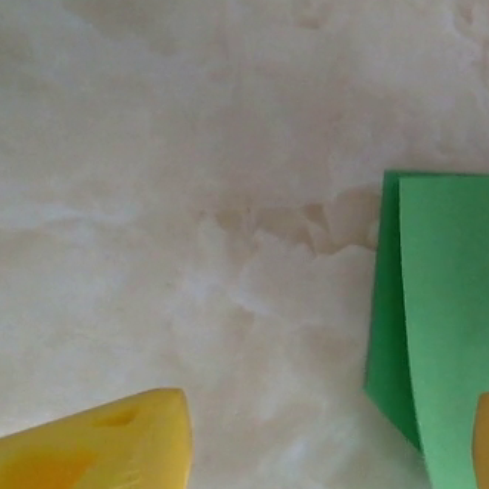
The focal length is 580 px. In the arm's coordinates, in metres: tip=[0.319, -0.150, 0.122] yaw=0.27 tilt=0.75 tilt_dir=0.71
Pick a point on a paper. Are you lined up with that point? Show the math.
Paper: at (446, 225)
Going straight down, the gripper lands at: (101, 275)
Gap right in the picture ≈ 0.158 m
Gap up in the picture ≈ -0.002 m
Picture right, in the arm's axes = (cos(yaw), sin(yaw)) = (cos(0.27), sin(0.27)) = (0.964, 0.267)
Picture up, in the arm's axes = (-sin(yaw), cos(yaw)) = (-0.267, 0.964)
Move = gap right × picture right + gap up × picture up = 0.158 × (0.964, 0.267) + (-0.002) × (-0.267, 0.964) = (0.153, 0.040) m
New position = tip + move = (0.319, -0.150) + (0.153, 0.040) = (0.472, -0.110) m
Distance to move = √(0.153² + 0.040²) = 0.158 m
Lined up (within 0.02 m)? 0.158 ≥ 0.02, so no
